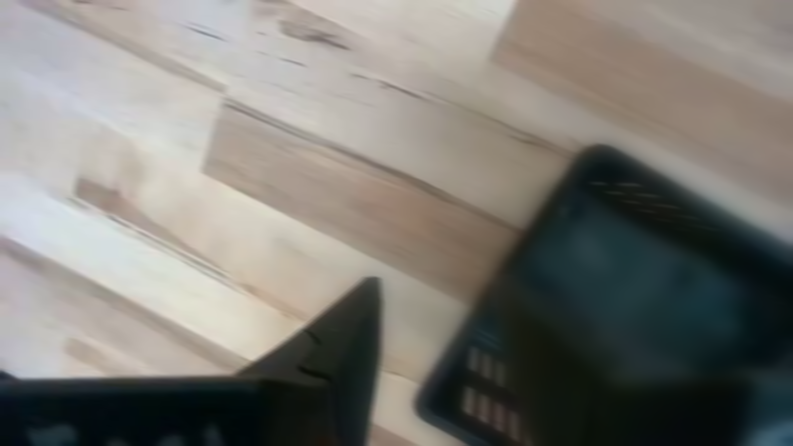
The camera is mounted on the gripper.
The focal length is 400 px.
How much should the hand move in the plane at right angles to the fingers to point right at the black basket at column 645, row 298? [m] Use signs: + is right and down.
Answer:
0.094, 0.035
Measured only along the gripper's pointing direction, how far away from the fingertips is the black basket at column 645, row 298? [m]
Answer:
0.057
